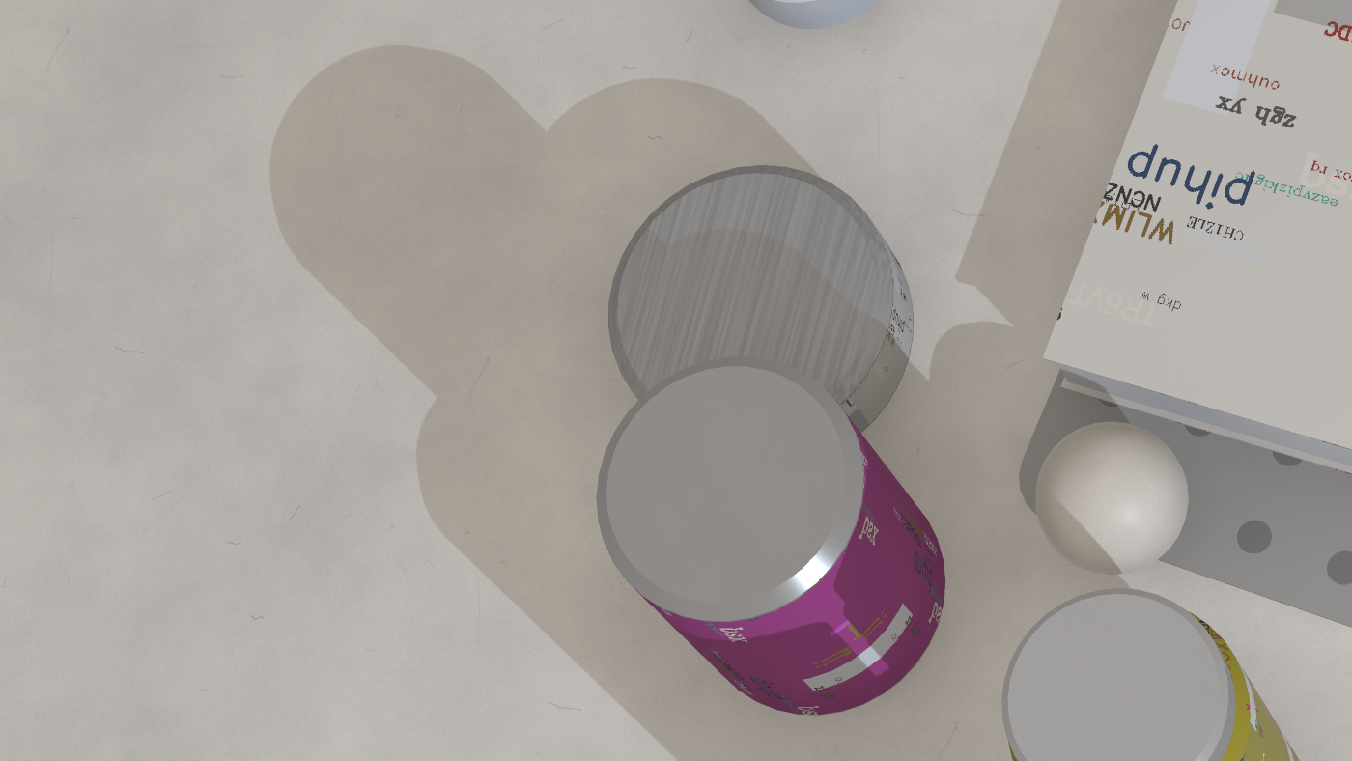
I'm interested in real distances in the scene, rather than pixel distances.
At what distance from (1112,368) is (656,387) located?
0.453 ft

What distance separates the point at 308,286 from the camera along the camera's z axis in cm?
143.2

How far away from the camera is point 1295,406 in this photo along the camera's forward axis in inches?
51.42

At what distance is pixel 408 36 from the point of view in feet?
4.756

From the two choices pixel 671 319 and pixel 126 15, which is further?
pixel 126 15

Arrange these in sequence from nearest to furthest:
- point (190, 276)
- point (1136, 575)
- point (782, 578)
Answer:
1. point (782, 578)
2. point (1136, 575)
3. point (190, 276)

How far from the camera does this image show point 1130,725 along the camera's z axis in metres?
1.168

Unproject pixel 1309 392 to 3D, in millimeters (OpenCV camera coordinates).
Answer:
(176, 3, 1306)

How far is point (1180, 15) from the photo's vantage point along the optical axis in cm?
135.2

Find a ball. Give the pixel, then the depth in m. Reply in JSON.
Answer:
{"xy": [1112, 497], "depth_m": 1.297}

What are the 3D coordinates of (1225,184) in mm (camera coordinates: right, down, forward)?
(155, -55, 1332)

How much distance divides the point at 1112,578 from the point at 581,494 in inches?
6.36

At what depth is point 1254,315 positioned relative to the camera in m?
1.318

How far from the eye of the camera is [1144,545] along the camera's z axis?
1.303 m

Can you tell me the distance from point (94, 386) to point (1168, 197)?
33.9cm

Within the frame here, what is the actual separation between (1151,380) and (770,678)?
13.6 cm

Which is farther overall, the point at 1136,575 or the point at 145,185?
the point at 145,185

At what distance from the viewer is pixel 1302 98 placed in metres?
1.334
